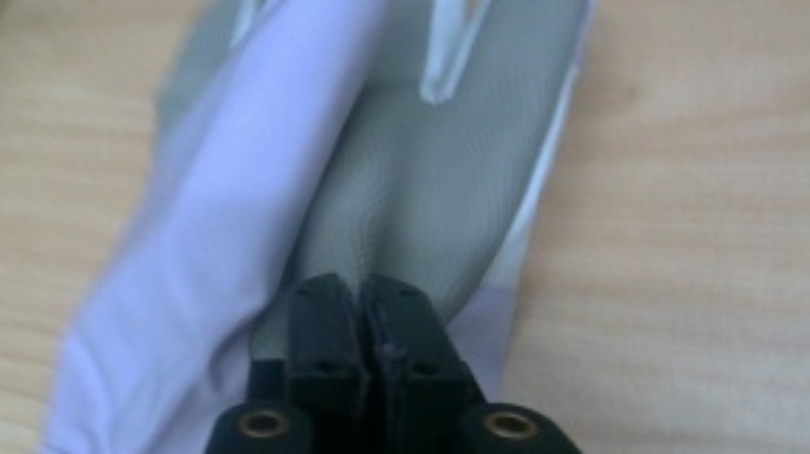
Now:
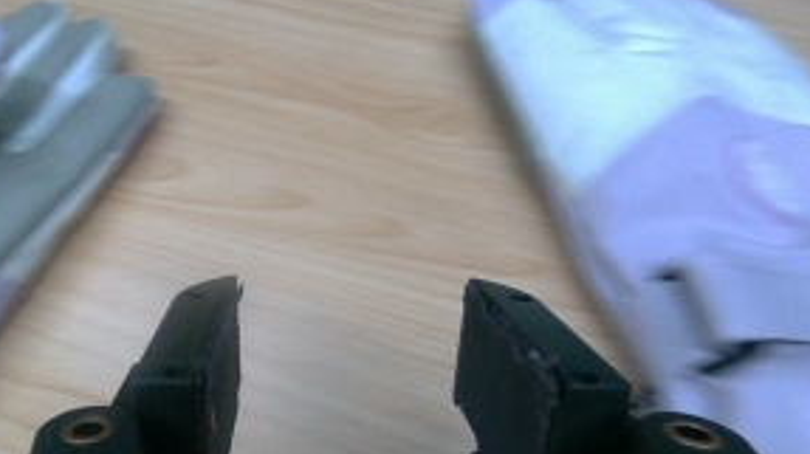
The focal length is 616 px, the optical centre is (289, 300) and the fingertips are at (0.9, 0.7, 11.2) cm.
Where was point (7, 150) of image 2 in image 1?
[427, 99]
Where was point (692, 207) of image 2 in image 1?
out of view
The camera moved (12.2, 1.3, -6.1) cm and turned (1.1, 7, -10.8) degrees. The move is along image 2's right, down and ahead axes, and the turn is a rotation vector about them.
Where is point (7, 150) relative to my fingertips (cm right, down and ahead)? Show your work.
Same point in image 1: (427, 99)
Lens distortion: small
Corrected for the turn = (427, 99) rotated by (-1.1, -7, 10.8) degrees = (382, 138)
Shift in x = 382 − 7 = 375 px
Pixels from centre = 382 − 289 = 93 px
Depth = (focal length × move right − pixels from centre × move ahead) / shift = (616 × 12.2 − 93 × (-6.1)) / 375 = (7515.2 − (-567.3)) / 375 = 8082.5 / 375 = 21.6 cm
Right of the camera = (x − centre x) × depth / focal length = (7 − 289) × 21.6 / 616 = -9.9 cm
Down from the camera = (y − centre y) × depth / focal length = (150 − 300) × 21.6 / 616 = -5.3 cm
Offset = (right, down, depth) − fingertips = (-9.9, -5.3, 21.6) − (0.9, 0.7, 11.2) = (-10.8, -6.0, 10.4) cm
Would closing now pinch that exact spot? no
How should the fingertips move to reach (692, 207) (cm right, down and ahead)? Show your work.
Same point in image 1: out of view, so can't triangulate
Estimated depth ≈ 17.5 cm
Right of the camera ≈ 11.6 cm
Down from the camera ≈ -2.7 cm
Offset = (right, down, depth) − fingertips = (11.6, -2.7, 17.5) − (0.9, 0.7, 11.2) = (10.7, -3.4, 6.3) cm
Would closing now pinch that exact spot? no
